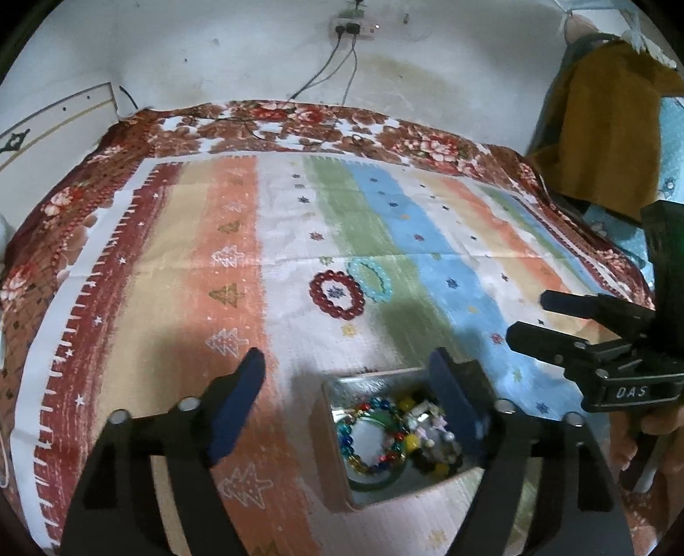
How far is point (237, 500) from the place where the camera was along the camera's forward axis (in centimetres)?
13.5

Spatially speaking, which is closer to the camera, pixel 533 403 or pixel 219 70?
pixel 533 403

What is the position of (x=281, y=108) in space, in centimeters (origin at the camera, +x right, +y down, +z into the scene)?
(-23.2, -64.5, 85.4)

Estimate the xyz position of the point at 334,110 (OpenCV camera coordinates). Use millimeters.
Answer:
(-32, -659, 905)

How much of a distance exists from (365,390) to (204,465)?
15.9 centimetres

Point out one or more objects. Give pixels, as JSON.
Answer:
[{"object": "socket", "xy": [352, 28]}, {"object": "stained white wall", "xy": [211, 48]}]

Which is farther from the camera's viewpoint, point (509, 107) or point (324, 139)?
point (509, 107)

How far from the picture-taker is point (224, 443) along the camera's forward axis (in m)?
0.065

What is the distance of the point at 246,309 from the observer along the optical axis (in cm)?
28.0

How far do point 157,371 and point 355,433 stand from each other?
7.55 inches

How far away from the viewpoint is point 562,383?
269mm

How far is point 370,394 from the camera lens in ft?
0.661

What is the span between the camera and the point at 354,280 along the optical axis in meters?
0.351

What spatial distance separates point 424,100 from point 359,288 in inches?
42.45

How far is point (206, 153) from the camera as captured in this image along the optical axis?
58.3cm

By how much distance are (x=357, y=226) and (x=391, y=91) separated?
86.7 centimetres

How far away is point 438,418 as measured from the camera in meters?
0.220

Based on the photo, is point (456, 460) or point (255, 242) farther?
point (255, 242)
